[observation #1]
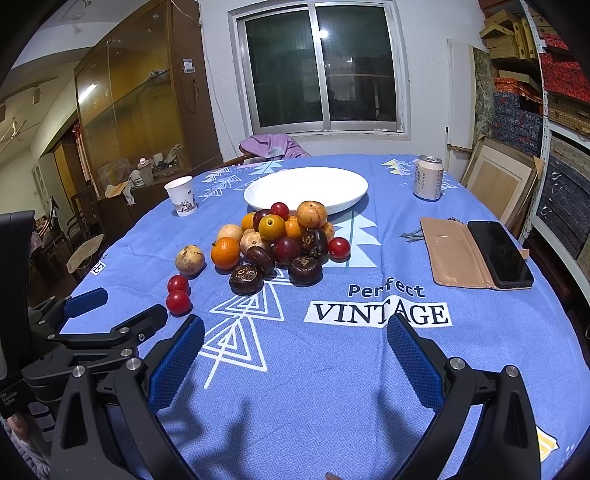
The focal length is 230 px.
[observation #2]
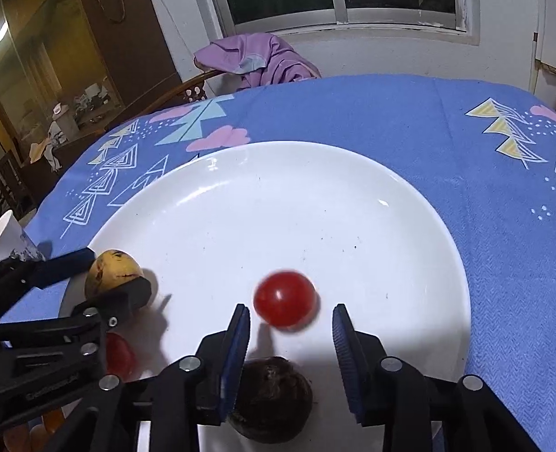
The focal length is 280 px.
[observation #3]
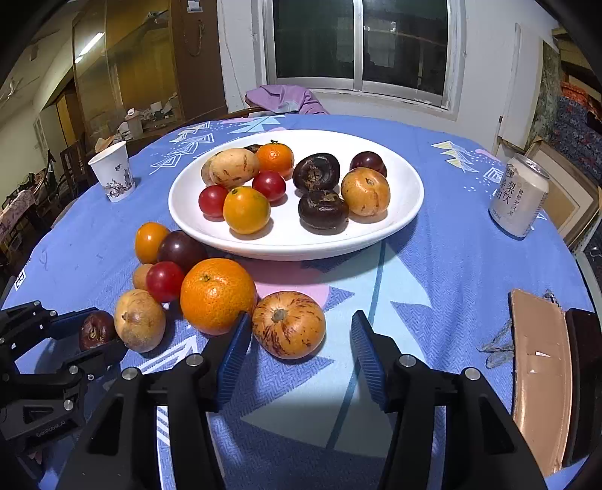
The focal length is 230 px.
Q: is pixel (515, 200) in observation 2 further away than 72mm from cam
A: yep
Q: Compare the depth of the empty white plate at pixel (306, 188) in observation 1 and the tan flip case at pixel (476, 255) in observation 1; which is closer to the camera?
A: the tan flip case
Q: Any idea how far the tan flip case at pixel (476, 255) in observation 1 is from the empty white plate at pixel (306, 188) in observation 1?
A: 385mm
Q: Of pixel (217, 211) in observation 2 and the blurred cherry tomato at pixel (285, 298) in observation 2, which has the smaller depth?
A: the blurred cherry tomato at pixel (285, 298) in observation 2
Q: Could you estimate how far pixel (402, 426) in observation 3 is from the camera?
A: 44mm
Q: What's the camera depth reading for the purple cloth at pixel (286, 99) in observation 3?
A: 894mm
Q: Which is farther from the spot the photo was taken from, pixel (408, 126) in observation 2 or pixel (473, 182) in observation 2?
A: pixel (408, 126) in observation 2
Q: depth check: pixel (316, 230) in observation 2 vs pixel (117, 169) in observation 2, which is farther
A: pixel (117, 169) in observation 2
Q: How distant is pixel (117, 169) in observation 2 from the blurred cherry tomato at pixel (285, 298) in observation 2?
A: 357mm
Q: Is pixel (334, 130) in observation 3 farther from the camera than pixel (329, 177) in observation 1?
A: nope
